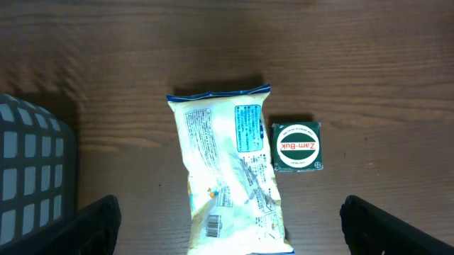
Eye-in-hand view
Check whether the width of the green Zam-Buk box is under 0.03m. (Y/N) N
